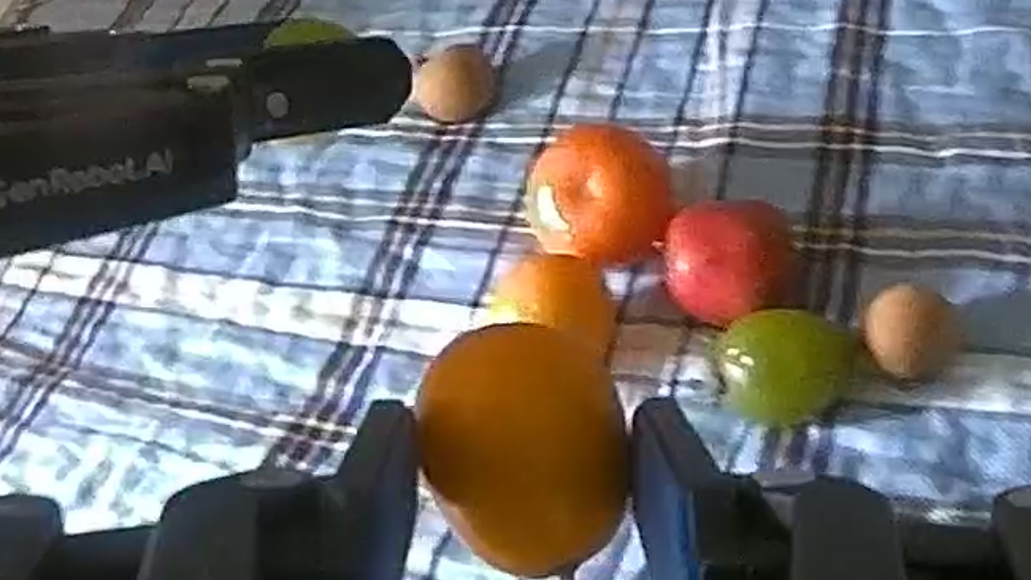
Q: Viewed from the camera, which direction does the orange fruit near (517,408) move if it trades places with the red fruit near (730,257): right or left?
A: Right.
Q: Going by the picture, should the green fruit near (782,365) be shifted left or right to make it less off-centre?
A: Left.
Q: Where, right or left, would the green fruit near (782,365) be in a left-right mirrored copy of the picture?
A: Left.
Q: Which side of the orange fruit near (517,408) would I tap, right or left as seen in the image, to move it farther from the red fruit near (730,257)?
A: Right.
